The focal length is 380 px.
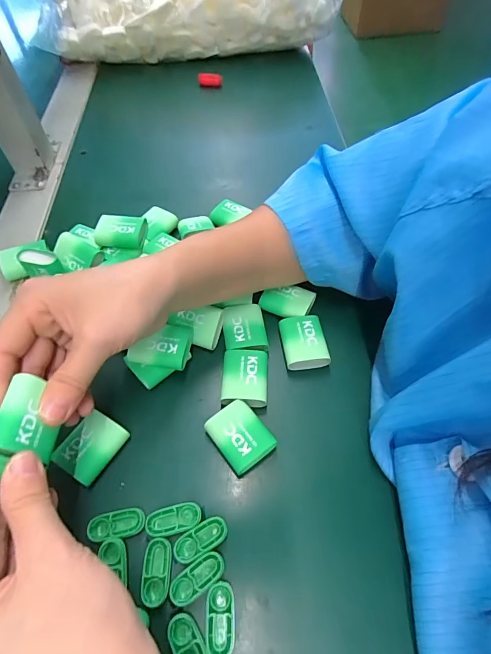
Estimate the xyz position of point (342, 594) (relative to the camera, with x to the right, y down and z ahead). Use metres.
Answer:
(0.059, 0.164, 0.229)

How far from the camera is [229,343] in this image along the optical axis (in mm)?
301

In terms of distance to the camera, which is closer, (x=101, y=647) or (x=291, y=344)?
(x=101, y=647)

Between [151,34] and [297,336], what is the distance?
53.5 centimetres

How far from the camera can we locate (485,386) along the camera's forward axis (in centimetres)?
20.4

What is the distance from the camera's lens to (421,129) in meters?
0.247

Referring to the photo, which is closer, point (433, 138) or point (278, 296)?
point (433, 138)

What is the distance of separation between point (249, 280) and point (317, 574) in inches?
8.00

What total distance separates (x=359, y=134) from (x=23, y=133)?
2448mm

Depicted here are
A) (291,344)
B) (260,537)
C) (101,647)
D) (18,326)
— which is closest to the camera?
(101,647)

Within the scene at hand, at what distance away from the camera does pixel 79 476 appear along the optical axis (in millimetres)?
243

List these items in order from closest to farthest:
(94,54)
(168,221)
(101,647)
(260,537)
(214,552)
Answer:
(101,647) → (214,552) → (260,537) → (168,221) → (94,54)

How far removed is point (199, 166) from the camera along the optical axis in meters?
0.461

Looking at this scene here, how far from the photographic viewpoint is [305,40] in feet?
2.006

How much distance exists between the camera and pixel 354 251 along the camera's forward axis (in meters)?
0.293

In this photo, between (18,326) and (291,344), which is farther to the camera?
(291,344)

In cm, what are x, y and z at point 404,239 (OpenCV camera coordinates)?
(9.6, -5.3, 22.6)

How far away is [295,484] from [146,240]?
255 mm

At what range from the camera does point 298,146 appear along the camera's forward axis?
0.522 metres

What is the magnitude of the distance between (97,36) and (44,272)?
43.7cm

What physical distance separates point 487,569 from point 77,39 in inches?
29.08

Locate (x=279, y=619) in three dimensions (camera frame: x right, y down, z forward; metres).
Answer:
(0.020, 0.171, 0.219)

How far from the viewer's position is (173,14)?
0.542 metres
